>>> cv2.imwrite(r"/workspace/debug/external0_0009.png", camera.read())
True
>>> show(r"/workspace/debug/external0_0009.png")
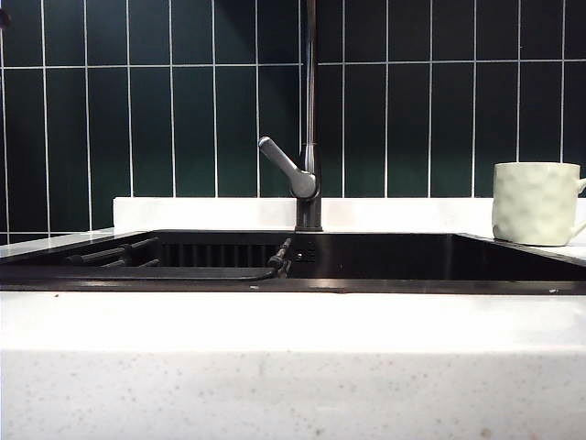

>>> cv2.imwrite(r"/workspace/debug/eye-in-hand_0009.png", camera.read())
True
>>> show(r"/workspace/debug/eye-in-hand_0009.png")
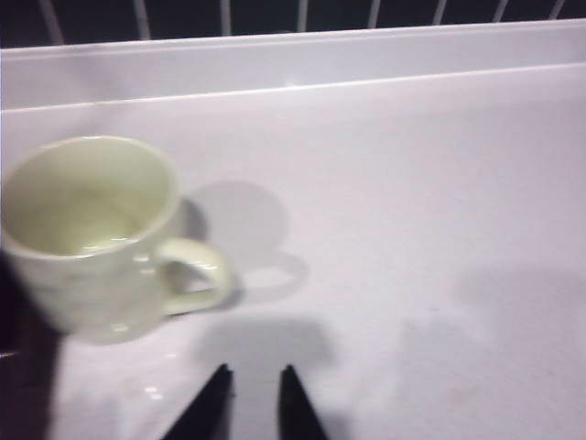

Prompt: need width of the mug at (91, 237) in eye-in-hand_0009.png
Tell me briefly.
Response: Just about 8.7 centimetres.

